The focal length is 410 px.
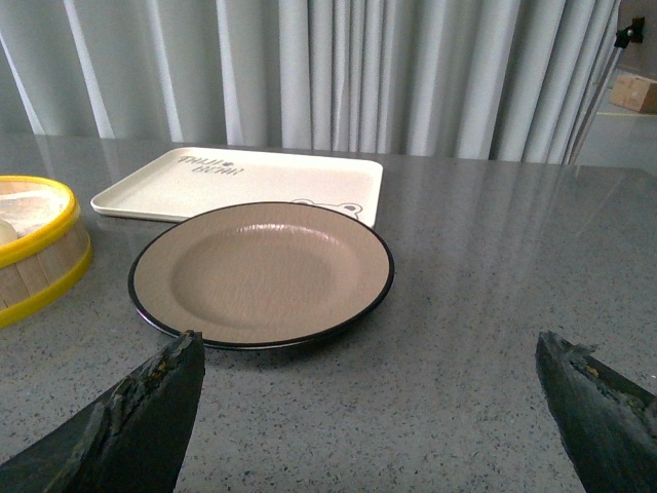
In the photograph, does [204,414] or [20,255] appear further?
[20,255]

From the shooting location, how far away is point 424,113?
0.739 m

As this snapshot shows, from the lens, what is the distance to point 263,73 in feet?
2.425

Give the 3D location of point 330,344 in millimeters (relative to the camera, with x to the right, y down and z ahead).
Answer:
(1, 75, 330)

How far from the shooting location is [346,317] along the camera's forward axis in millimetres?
291

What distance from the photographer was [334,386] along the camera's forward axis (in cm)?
29.3

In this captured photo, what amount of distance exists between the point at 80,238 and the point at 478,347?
1.280 ft

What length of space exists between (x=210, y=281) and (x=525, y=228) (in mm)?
389

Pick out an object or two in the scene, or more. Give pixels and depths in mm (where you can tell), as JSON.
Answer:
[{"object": "small box", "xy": [635, 91]}, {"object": "cream-white tray", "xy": [247, 180], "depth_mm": 644}, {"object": "empty grey-beige plate", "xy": [262, 271], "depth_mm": 385}]

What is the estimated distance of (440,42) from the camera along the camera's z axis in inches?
26.24

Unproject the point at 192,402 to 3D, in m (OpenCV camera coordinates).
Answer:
(-0.031, 0.035, 0.093)

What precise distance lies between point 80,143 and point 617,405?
3.112 ft

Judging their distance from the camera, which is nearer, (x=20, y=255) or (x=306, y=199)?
(x=20, y=255)

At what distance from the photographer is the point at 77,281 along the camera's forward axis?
0.397m

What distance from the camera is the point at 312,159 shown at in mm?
701

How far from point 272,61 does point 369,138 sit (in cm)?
22.1

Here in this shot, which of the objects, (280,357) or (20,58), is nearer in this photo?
(280,357)

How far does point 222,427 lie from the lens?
0.862ft
